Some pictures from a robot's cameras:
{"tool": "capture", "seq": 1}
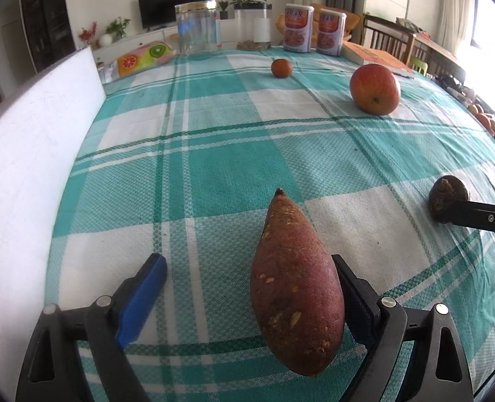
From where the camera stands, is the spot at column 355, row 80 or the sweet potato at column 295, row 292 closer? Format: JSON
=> {"estimate": "sweet potato at column 295, row 292"}
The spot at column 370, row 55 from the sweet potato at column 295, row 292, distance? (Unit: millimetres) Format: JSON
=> {"estimate_mm": 578}
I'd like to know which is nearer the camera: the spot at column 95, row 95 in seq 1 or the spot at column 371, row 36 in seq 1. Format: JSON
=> {"estimate": "spot at column 95, row 95 in seq 1"}
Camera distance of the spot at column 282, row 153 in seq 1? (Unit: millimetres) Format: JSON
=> {"estimate_mm": 171}
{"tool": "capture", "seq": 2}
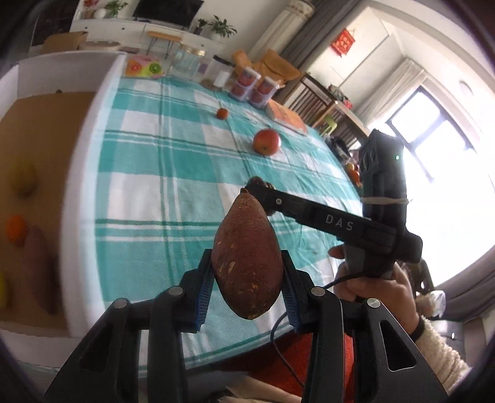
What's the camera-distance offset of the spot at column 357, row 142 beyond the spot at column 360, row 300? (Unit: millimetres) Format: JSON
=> {"estimate_mm": 2681}
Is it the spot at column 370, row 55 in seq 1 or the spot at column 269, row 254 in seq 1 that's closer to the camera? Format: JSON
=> {"estimate": "spot at column 269, row 254 in seq 1"}
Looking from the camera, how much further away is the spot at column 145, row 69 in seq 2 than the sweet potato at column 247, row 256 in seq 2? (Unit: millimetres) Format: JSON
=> {"estimate_mm": 279}
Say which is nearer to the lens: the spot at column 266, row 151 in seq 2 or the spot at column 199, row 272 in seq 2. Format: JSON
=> {"estimate": "spot at column 199, row 272 in seq 2"}
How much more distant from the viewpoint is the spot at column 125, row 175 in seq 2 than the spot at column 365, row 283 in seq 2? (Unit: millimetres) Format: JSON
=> {"estimate_mm": 97}
